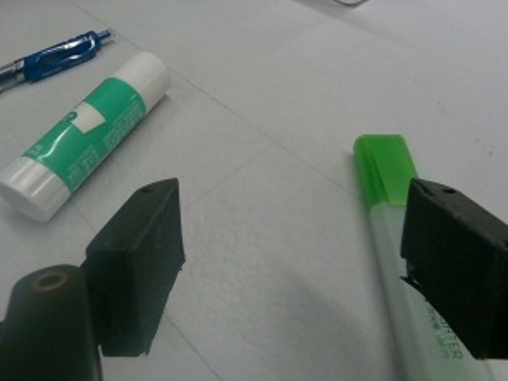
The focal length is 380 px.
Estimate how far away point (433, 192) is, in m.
0.088
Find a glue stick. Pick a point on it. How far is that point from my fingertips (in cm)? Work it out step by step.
Where the fingertips would meet: pixel (288, 205), depth ≈ 11.2 cm
Glue stick: pixel (80, 137), depth ≈ 16.0 cm
Forward = object depth - fingertip depth = 16.0 - 11.2 = 4.8 cm
Right of the fingertips ≈ -8.5 cm
Down from the fingertips ≈ -2.7 cm
Distance = √(forward² + right² + down²) = √(4.8² + (-8.5)² + (-2.7)²) = 10.1 cm
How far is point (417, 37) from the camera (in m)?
0.253
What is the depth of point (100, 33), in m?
0.242
